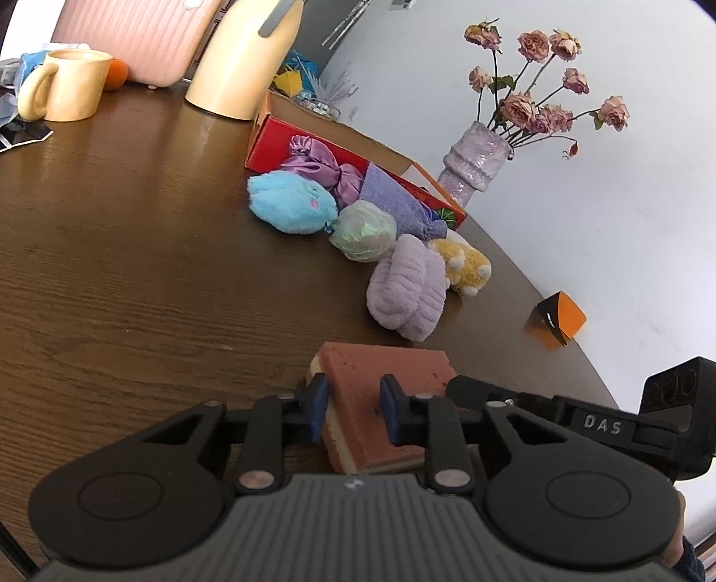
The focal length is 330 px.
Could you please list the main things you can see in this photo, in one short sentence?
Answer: I can see a yellow mug, a pale yellow jug, a red box, several soft colourful items, a vase of pink flowers, a reddish-brown block and a black gripper.
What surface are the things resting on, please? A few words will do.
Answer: A dark brown wooden table
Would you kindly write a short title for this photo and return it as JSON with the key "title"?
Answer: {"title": "Gripper Reaching for a Reddish-Brown Block"}
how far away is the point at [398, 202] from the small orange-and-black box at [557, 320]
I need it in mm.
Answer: Somewhere around 449 mm.
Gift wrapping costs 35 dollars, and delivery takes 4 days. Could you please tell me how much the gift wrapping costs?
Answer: The gift wrapping costs 35 dollars.
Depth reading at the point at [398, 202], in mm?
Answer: 363 mm or so.
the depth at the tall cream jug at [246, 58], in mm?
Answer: Roughly 401 mm.
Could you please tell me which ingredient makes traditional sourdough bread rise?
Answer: A fermented sourdough starter
